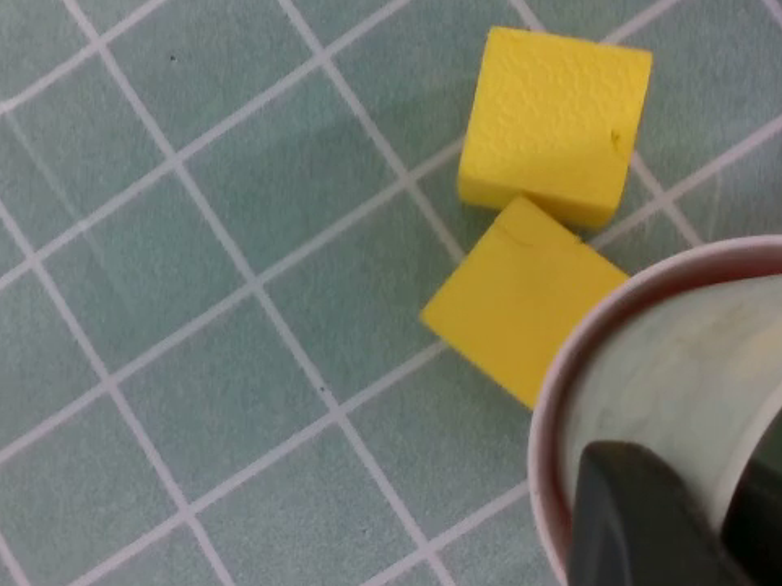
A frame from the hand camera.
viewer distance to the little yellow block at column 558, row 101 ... 23.1 cm
